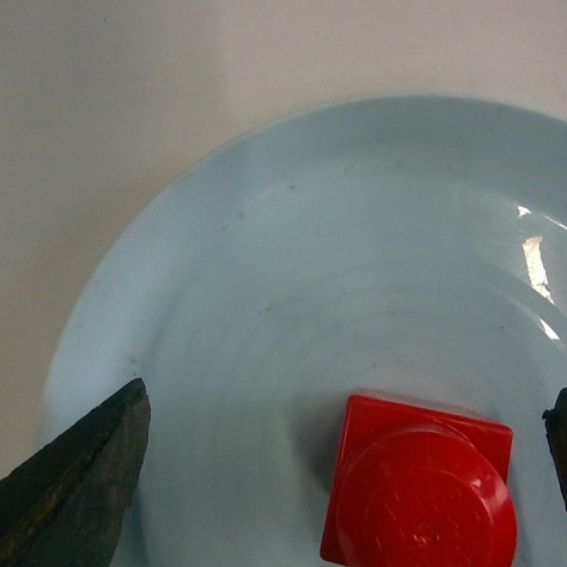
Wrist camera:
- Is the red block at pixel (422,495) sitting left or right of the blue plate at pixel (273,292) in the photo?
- Right.
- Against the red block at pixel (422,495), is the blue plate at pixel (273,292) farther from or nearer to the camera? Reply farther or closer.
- Farther.
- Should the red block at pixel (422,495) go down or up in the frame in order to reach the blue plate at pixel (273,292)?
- Up.
